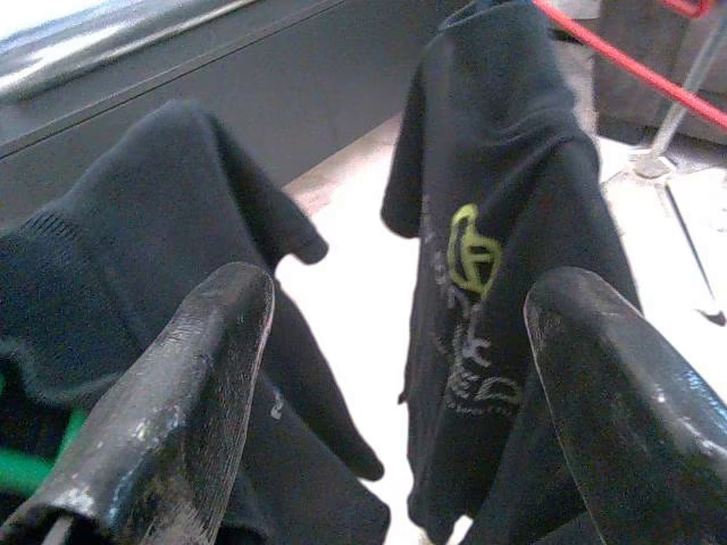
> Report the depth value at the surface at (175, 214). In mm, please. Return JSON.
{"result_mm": 180}
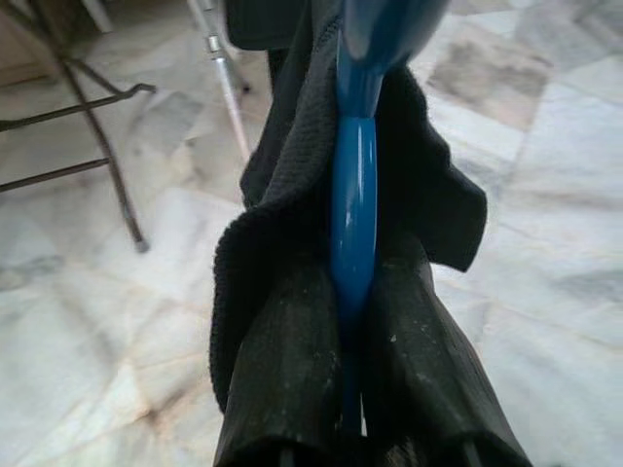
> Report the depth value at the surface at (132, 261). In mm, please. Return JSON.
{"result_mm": 935}
